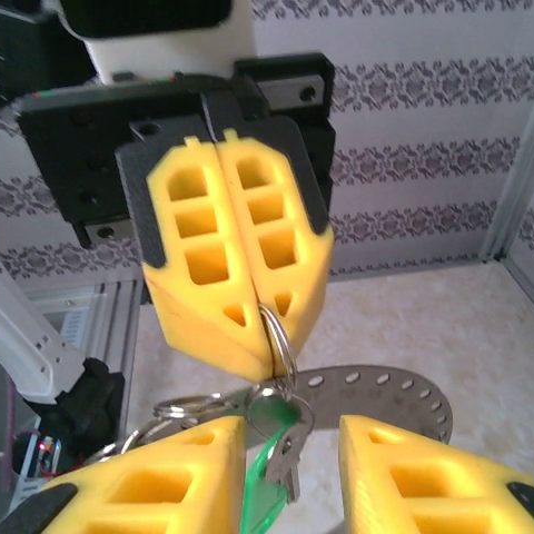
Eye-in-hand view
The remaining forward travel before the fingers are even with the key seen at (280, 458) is 10mm.
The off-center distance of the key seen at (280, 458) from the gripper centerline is 3mm left.
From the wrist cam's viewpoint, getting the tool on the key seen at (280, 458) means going down.
